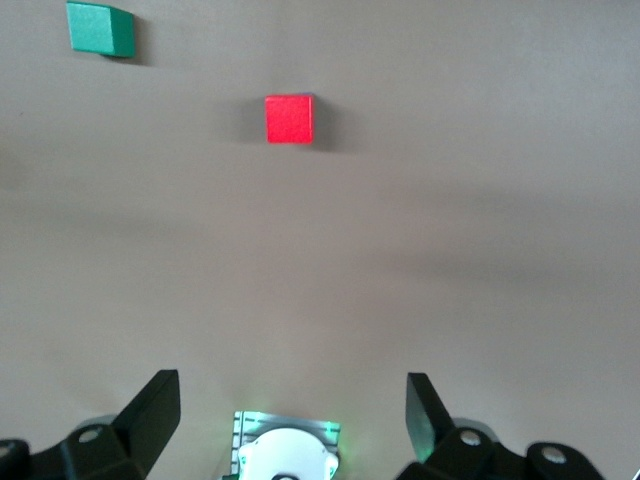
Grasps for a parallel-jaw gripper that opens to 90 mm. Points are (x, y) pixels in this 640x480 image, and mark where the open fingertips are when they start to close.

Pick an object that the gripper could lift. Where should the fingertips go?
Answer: [[261, 118], [322, 118]]

